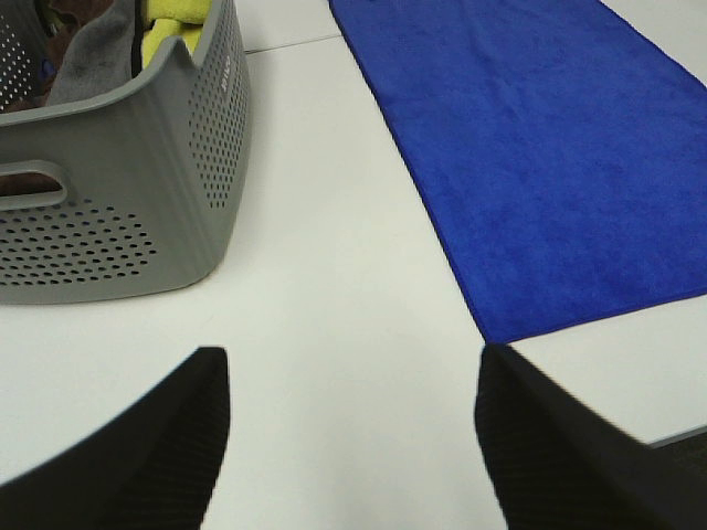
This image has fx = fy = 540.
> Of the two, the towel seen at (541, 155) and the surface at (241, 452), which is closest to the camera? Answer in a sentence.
Of the surface at (241, 452) and the towel seen at (541, 155), the one nearer the lens is the surface at (241, 452).
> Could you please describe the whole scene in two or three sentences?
A blue cloth lies spread out flat on a white tabletop, towards the right. At the upper left is a grey plastic basket with small holes, holding yellow, grey and brown fabric items. Two dark gripper fingers reach in from the bottom of the view.
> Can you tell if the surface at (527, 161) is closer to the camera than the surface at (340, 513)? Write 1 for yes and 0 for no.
0
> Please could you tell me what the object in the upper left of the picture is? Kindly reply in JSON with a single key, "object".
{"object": "grey plastic basket"}
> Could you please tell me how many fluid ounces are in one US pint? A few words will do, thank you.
16 US fluid ounces
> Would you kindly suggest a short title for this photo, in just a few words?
Laundry on a white table
